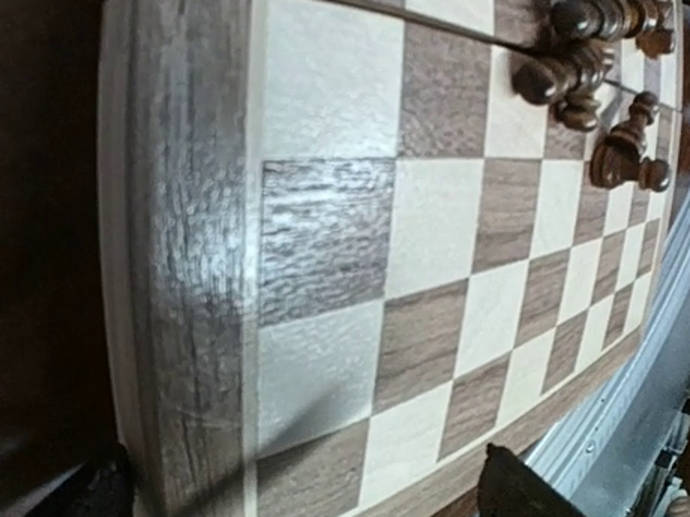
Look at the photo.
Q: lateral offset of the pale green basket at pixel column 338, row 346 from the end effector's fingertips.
can't see any pale green basket
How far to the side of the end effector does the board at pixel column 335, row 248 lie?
right: 0.005 meters
